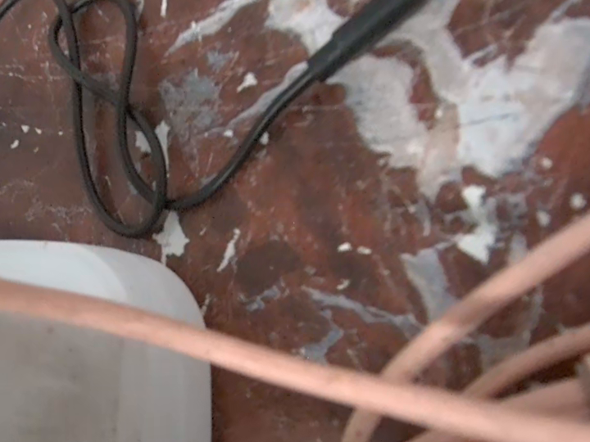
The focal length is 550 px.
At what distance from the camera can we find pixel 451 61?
11.9cm

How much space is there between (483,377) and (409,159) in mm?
40

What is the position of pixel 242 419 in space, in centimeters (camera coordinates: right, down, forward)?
(-1.2, 4.2, 12.2)

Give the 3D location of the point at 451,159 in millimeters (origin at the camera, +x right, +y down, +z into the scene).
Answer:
(27, -10, 116)

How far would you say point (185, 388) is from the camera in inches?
4.46

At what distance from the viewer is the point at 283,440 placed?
0.118m

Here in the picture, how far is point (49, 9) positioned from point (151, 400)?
12.2cm

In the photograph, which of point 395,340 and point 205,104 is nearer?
point 395,340

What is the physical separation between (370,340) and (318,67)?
0.171 feet

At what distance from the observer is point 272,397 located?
120 mm

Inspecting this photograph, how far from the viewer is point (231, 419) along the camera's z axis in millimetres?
122

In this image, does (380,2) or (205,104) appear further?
(205,104)

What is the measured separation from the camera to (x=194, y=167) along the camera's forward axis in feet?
0.446

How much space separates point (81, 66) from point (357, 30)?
0.269ft

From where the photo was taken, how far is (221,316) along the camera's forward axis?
12.7 cm

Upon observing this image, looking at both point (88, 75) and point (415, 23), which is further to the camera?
point (88, 75)

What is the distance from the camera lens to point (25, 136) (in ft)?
0.527

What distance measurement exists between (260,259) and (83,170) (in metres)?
0.058

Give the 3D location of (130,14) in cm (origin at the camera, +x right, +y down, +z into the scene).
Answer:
(-4.5, -5.2, 14.9)

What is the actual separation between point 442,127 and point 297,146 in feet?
0.094

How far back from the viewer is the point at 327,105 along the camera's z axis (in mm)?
126
